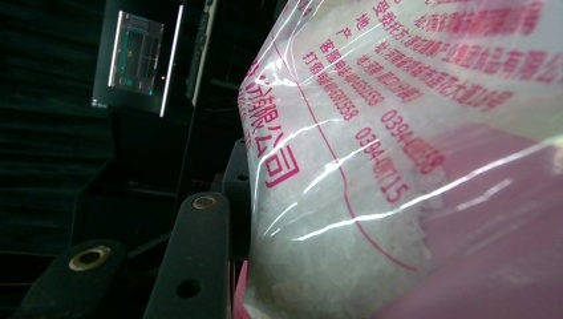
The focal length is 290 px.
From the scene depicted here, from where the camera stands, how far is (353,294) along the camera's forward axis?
0.062 meters

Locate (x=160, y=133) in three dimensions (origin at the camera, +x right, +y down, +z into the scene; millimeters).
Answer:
(-743, -160, 1761)

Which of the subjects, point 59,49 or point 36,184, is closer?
point 59,49

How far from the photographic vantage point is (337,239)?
2.54 inches

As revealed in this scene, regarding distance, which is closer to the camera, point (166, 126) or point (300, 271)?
point (300, 271)

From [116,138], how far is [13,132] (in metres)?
0.702

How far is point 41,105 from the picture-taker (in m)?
1.806

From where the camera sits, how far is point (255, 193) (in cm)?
8.1

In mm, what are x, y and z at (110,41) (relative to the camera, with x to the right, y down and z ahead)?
(-909, -628, 1525)

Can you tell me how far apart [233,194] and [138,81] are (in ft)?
5.774

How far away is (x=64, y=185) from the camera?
1.944m

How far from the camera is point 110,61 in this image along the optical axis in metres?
1.548

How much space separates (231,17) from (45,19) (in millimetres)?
1102

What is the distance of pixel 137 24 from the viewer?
5.032 ft

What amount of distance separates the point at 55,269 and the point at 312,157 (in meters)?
0.059

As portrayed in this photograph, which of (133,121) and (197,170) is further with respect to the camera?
(197,170)

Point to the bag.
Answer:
(397,165)

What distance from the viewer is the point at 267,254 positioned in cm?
7.3
